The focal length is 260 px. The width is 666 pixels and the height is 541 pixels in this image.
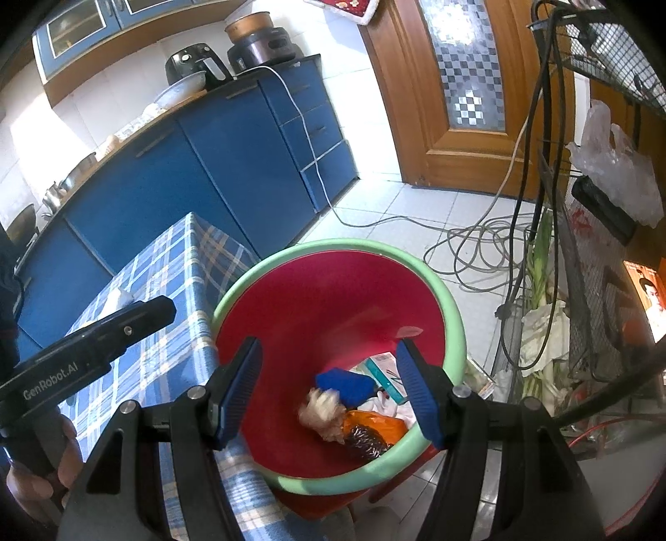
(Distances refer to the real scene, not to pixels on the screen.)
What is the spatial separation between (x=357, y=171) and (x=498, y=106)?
2.927ft

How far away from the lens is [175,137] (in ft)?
2.043

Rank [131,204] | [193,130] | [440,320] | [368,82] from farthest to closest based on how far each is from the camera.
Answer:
1. [368,82]
2. [193,130]
3. [131,204]
4. [440,320]

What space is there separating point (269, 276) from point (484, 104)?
105.0 centimetres

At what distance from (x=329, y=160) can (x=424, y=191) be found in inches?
20.07

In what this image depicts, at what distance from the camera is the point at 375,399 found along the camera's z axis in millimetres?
341

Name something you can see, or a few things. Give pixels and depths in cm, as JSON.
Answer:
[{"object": "blurred pale wad", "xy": [322, 409], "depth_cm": 32.9}, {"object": "bin", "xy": [449, 301], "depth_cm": 17.1}, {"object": "orange wrapper", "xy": [374, 420], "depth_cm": 30.9}, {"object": "teal-and-white carton", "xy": [381, 368], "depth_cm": 36.8}]

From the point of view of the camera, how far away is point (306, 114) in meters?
1.018

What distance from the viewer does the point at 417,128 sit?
0.947 metres

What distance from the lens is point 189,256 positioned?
32.4cm

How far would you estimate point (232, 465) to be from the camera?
12.1cm

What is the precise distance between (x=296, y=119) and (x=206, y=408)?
117.9 cm

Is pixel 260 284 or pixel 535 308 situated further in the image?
pixel 535 308

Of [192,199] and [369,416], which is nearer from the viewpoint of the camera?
[369,416]

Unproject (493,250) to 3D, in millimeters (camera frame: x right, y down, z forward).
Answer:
(610, -93, 815)

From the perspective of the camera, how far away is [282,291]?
0.304m

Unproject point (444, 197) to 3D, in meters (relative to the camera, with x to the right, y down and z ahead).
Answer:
(0.546, -0.372, 1.097)

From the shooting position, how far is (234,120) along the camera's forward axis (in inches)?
30.25
